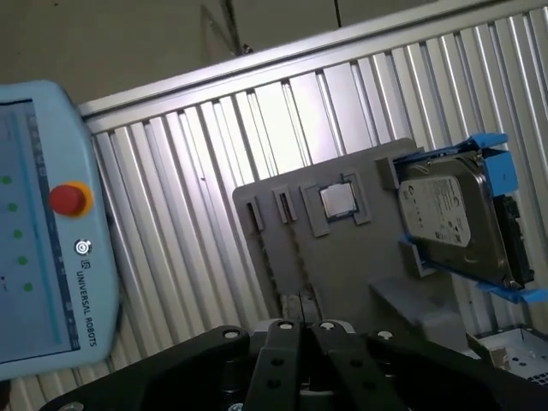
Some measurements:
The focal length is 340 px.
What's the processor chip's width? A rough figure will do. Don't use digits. three centimetres
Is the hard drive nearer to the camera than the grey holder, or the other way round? the hard drive
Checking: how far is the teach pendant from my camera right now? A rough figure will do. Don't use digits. thirty-four centimetres
